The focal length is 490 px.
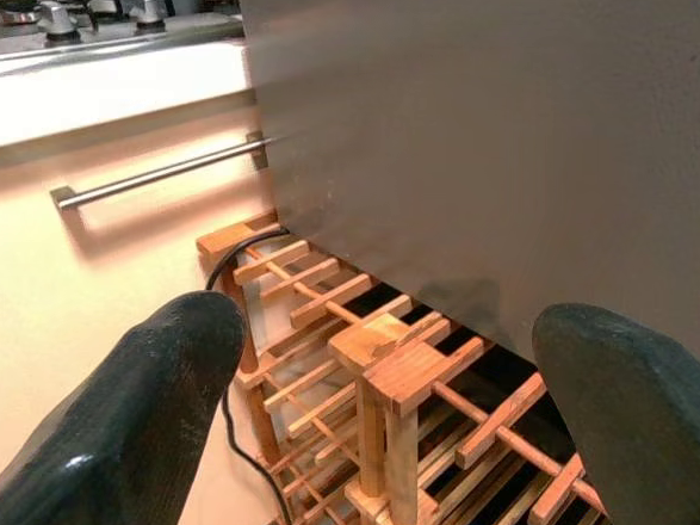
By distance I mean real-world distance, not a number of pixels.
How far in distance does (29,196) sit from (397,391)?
313 mm

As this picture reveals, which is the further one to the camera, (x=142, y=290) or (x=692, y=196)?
(x=142, y=290)

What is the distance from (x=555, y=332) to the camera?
3.68 inches

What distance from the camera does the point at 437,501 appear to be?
427 millimetres

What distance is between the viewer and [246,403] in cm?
60.5

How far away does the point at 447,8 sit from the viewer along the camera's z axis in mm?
254

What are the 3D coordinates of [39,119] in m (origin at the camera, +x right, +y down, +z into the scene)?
(-0.223, -0.103, 0.350)

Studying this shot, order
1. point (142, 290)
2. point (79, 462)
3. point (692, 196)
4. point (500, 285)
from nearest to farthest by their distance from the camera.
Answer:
point (79, 462), point (692, 196), point (500, 285), point (142, 290)

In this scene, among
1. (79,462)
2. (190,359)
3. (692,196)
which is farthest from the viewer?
(692,196)

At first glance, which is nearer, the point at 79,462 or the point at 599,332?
the point at 79,462

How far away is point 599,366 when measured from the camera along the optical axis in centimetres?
7.9

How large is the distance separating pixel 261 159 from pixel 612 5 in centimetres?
35.1

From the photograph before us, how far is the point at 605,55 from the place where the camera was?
8.12 inches

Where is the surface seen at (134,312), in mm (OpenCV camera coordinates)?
(-208, 48, 467)

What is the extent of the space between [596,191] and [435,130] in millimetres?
101

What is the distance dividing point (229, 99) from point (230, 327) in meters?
0.40

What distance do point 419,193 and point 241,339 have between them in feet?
0.81

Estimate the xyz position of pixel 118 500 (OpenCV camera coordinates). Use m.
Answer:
(-0.028, 0.029, 0.057)

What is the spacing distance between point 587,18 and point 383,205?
7.28 inches

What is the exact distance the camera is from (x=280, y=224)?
1.638ft

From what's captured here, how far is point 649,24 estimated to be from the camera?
0.19m

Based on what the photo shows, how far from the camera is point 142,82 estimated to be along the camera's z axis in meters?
0.39

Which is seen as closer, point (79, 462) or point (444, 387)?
point (79, 462)
